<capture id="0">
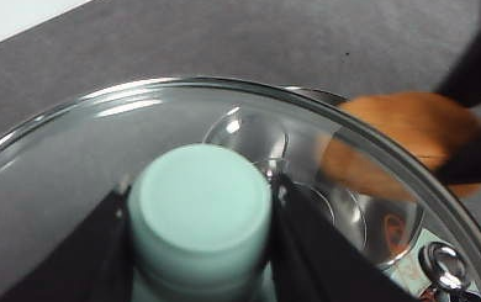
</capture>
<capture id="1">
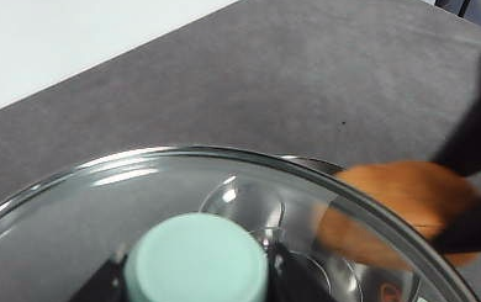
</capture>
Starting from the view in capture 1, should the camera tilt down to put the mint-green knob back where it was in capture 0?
yes
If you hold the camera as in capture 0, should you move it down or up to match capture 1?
up
